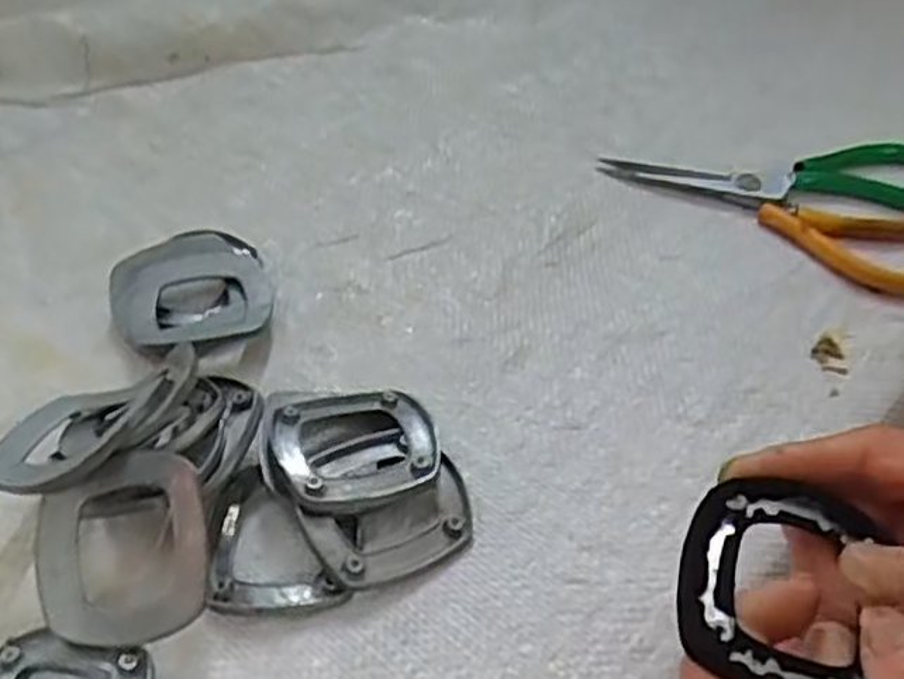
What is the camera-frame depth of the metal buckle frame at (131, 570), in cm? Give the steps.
Edges: (123, 453), (123, 647)
Real size across the view ≈ 6.4 cm
Size in pixels = 647 - 453 = 194 px
Focal length ≈ 910 px
Distance from the camera = focal length * real size / size in pixels = 910 * 6.4 / 194 = 30.0 cm
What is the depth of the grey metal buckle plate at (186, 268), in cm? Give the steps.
Edges: (108, 289), (273, 289)
Real size across the view ≈ 7.4 cm
Size in pixels = 273 - 108 = 165 px
Distance from the camera = focal length * real size / size in pixels = 910 * 7.4 / 165 = 40.8 cm
